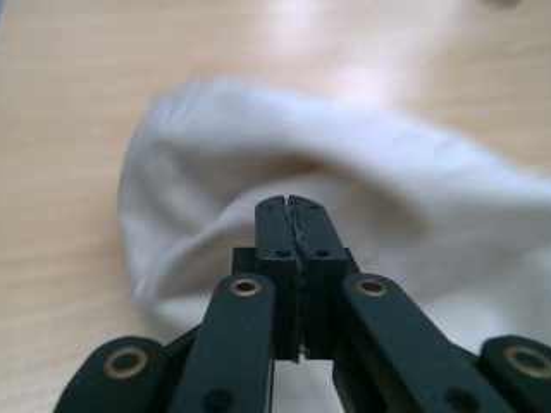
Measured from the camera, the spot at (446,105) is 293 millimetres away.
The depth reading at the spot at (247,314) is 65 millimetres.
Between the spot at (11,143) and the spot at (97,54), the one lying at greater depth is the spot at (97,54).
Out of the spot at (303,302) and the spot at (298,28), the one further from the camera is the spot at (298,28).
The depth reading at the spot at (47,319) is 159 millimetres.
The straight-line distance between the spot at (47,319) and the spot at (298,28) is 304 millimetres.
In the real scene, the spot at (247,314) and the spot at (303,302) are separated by 20 millimetres, point to point.
